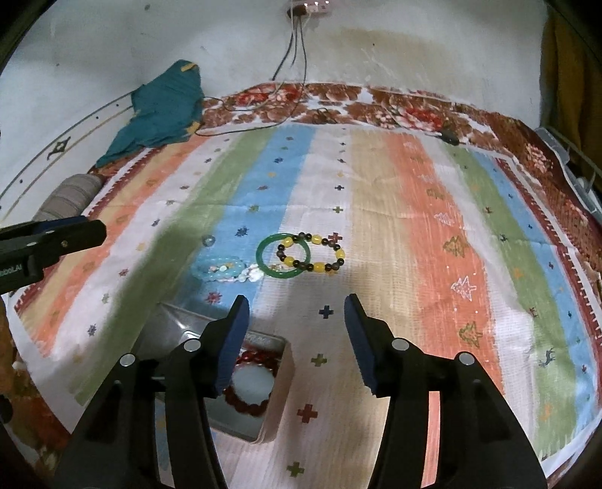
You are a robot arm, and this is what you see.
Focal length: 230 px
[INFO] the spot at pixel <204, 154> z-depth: 56 centimetres
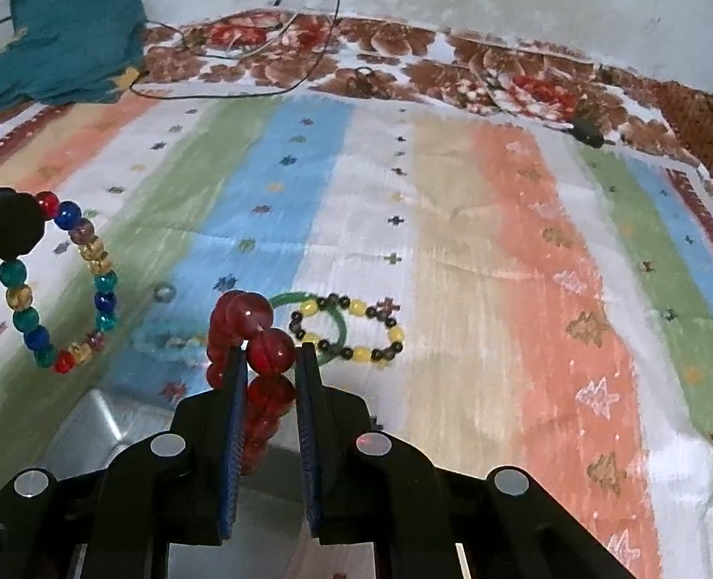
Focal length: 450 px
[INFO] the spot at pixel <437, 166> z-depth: 57 centimetres
